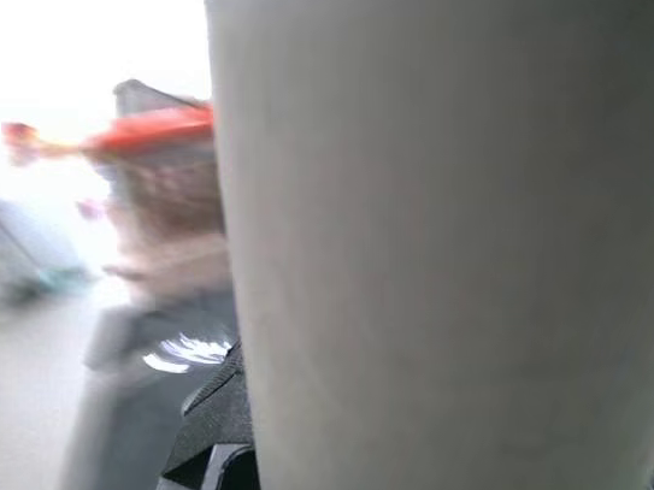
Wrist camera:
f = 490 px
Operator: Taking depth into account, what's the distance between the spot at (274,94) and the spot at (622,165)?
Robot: 3.2 centimetres.
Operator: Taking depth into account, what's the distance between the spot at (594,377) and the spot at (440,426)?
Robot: 1.6 centimetres.
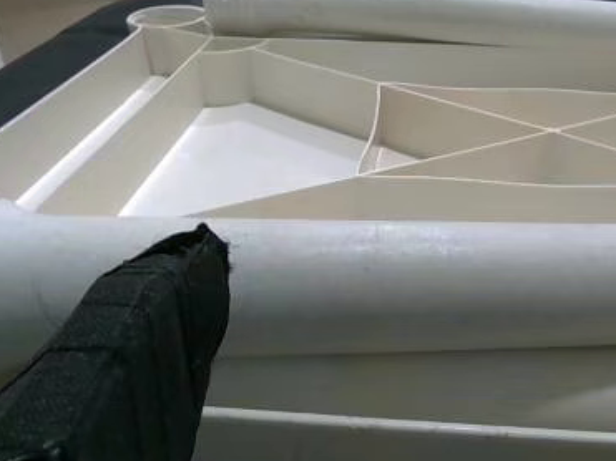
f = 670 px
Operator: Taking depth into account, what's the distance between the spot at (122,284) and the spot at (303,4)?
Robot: 35.6 centimetres.
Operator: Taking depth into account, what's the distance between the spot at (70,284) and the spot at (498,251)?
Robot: 9.8 centimetres.
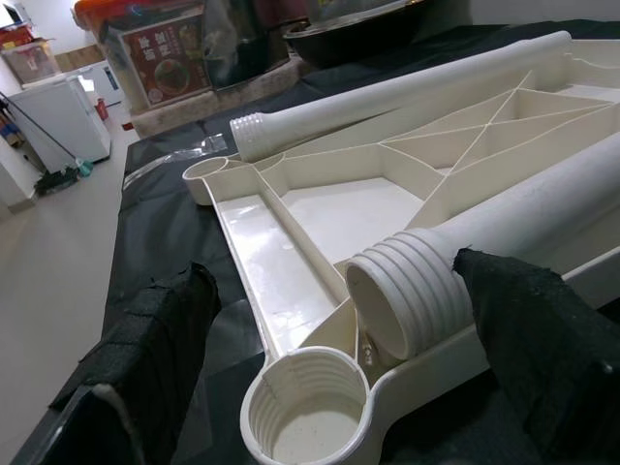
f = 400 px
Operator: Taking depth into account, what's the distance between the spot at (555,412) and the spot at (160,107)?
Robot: 117.1 centimetres.
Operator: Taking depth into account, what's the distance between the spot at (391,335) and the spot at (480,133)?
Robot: 23.7 centimetres.
